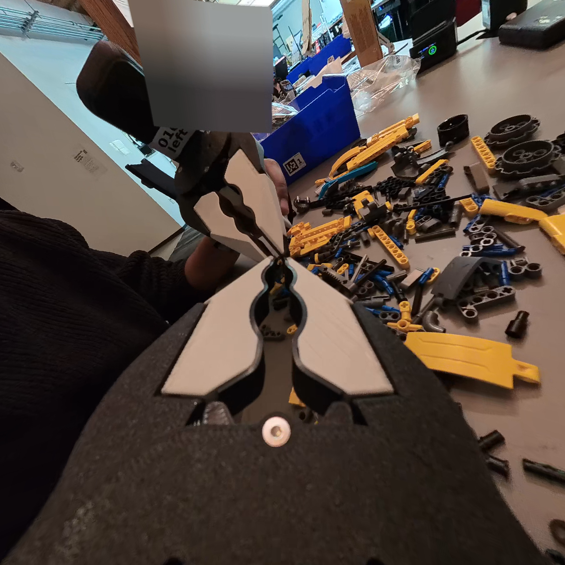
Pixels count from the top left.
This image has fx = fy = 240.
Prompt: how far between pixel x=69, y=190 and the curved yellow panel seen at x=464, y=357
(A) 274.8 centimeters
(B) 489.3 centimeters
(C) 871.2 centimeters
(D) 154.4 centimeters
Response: B

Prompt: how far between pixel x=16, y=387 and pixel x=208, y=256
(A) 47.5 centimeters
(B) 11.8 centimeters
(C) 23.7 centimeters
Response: C

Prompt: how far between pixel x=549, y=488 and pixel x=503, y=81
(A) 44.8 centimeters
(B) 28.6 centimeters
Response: A

